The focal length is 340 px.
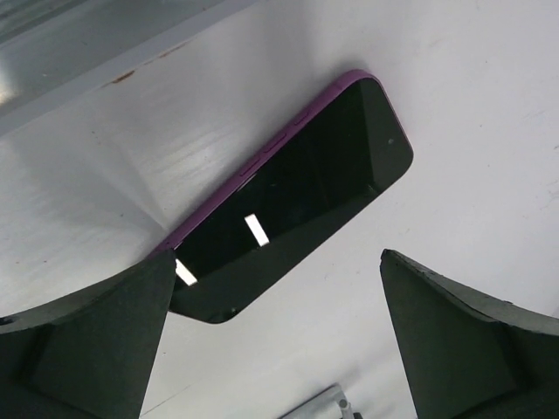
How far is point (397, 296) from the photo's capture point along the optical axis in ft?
0.414

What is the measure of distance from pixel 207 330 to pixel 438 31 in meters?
0.207

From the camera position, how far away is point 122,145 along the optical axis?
0.401ft

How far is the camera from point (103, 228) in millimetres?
141

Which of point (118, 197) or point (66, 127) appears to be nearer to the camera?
point (66, 127)

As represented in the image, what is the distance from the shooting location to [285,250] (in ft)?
0.614

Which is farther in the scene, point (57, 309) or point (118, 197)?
point (118, 197)

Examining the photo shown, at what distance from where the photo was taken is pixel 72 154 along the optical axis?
0.117m

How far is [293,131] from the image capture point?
0.143m

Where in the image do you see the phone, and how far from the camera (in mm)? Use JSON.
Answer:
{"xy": [297, 196], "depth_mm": 165}

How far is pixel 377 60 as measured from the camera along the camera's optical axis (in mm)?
145

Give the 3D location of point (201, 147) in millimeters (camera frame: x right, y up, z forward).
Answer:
(-32, 27, 136)

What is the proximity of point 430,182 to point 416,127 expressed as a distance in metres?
0.052

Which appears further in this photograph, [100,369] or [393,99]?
[393,99]

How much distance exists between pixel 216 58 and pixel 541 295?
0.740 meters

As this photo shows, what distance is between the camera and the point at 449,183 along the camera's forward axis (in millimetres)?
234

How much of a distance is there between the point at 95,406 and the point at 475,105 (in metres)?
0.219

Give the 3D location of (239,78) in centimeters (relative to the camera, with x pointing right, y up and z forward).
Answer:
(-1.5, 4.9, 12.4)
